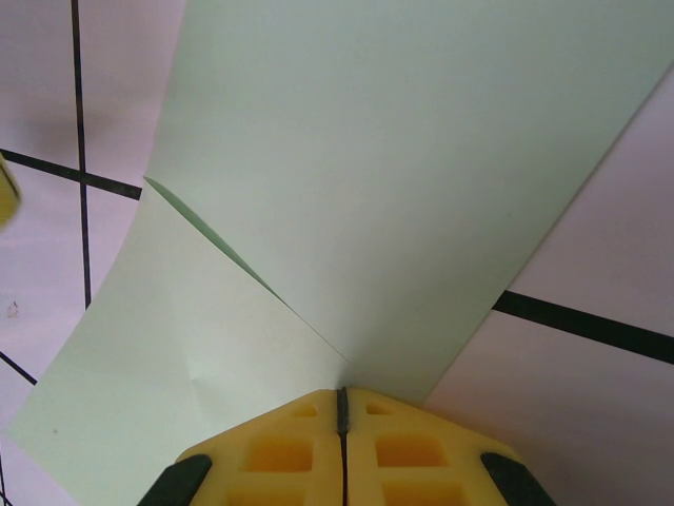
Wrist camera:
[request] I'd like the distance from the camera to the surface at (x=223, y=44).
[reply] roughly 9 cm
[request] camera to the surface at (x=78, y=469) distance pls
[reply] roughly 17 cm
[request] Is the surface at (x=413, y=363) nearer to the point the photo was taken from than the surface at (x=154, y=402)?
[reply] yes
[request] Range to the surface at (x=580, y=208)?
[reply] roughly 6 cm
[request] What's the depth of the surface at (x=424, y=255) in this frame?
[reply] roughly 7 cm
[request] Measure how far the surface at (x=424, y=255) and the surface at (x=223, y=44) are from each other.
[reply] roughly 6 cm
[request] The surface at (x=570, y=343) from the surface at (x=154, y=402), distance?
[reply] roughly 12 cm
